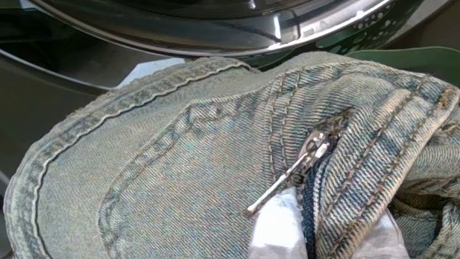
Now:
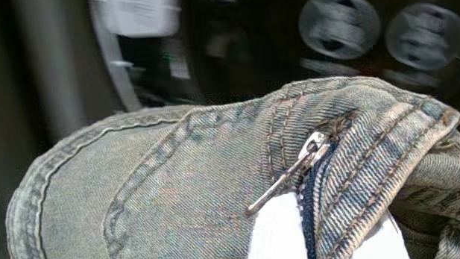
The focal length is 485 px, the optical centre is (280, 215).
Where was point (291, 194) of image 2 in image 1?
moved
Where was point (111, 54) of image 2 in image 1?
out of view
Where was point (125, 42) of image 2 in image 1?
out of view
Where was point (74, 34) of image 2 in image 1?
out of view
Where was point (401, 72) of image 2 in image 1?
out of view
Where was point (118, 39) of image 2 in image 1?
out of view
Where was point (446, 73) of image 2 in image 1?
out of view
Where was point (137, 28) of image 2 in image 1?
out of view
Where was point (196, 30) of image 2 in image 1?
out of view
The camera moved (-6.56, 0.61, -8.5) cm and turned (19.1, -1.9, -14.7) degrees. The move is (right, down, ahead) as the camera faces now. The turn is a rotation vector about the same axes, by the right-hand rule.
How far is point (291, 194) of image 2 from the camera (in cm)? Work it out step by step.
Match in image 1: it moved, so can't triangulate
Depth by eye ≈ 12.6 cm
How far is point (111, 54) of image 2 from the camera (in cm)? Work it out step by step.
Match in image 1: out of view, so can't triangulate
Depth by eye ≈ 39.9 cm
